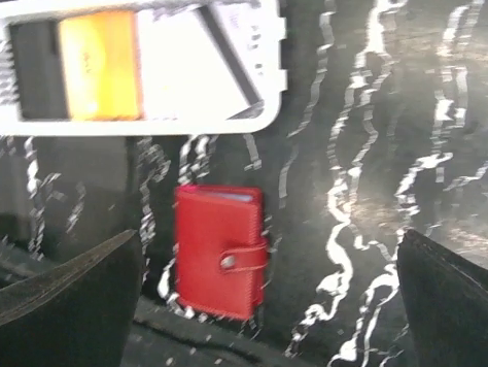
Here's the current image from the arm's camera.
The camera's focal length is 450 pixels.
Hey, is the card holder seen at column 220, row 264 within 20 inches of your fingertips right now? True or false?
True.

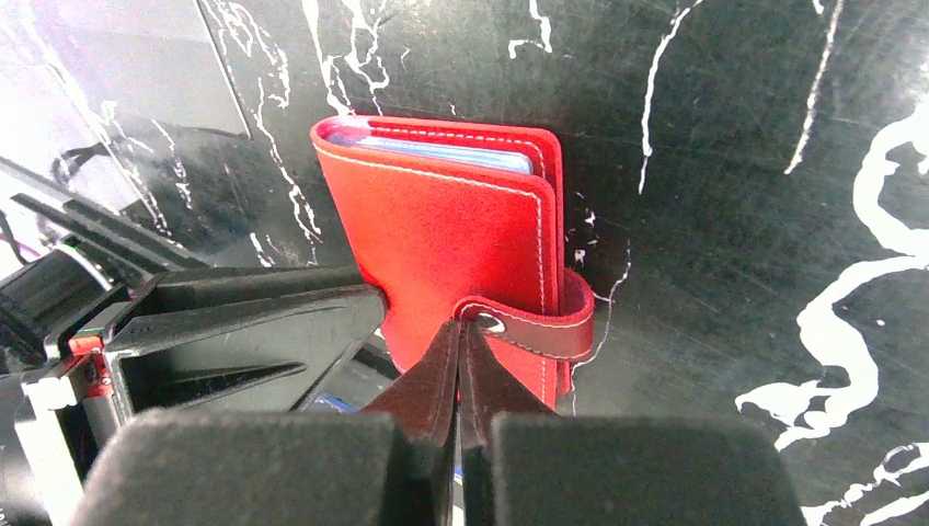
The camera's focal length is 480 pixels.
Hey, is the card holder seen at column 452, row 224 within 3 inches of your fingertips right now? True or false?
True.

